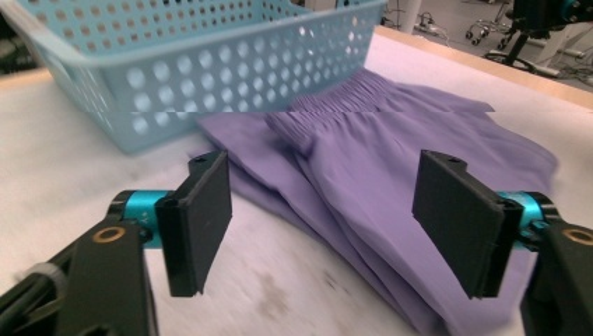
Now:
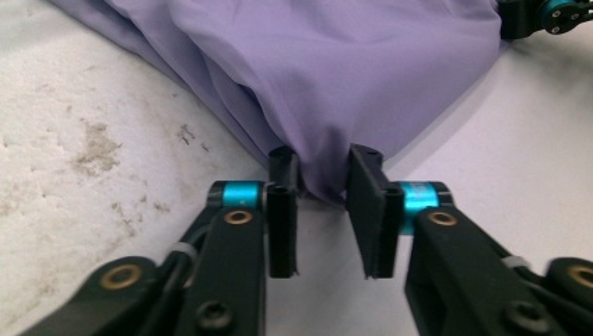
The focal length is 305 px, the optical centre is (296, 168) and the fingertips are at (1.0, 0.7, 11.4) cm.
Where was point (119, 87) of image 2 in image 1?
[273, 242]
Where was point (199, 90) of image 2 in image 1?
[331, 239]
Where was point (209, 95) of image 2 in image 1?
[339, 243]
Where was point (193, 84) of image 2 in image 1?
[326, 235]
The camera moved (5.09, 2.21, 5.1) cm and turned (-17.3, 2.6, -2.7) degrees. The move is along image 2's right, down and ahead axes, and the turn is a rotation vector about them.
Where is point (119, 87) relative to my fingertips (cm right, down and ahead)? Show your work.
Same point in image 1: (273, 242)
Lens distortion: small
Without the rotation = (273, 242) rotated by (17.3, -2.6, 2.7) degrees = (258, 147)
Shift in x = 258 - 119 = 139 px
Pixels from centre = 258 - 296 = -38 px
Depth = (focal length × move right - pixels from centre × move ahead) / shift = (305 × 5.09 - (-38) × 5.1) / 139 = (1552.45 - (-193.8)) / 139 = 1746.25 / 139 = 12.6 cm
Right of the camera = (x - centre x) × depth / focal length = (119 - 296) × 12.6 / 305 = -7.3 cm
Down from the camera = (y - centre y) × depth / focal length = (87 - 168) × 12.6 / 305 = -3.3 cm
From the fingertips = (right, down, depth) - fingertips = (-7.3, -3.3, 12.6) - (1.0, 0.7, 11.4) = (-8.3, -4.0, 1.2) cm
Between the fingers? no
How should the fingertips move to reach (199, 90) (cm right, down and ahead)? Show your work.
Same point in image 1: (331, 239)
Lens distortion: small
Without the rotation = (331, 239) rotated by (17.3, -2.6, 2.7) degrees = (315, 147)
Shift in x = 315 - 199 = 116 px
Pixels from centre = 315 - 296 = 19 px
Depth = (focal length × move right - pixels from centre × move ahead) / shift = (305 × 5.09 - 19 × 5.1) / 116 = (1552.45 - 96.9) / 116 = 1455.55 / 116 = 12.5 cm
Right of the camera = (x - centre x) × depth / focal length = (199 - 296) × 12.5 / 305 = -4.0 cm
Down from the camera = (y - centre y) × depth / focal length = (90 - 168) × 12.5 / 305 = -3.2 cm
From the fingertips = (right, down, depth) - fingertips = (-4.0, -3.2, 12.5) - (1.0, 0.7, 11.4) = (-5.0, -3.9, 1.1) cm
Between the fingers? no
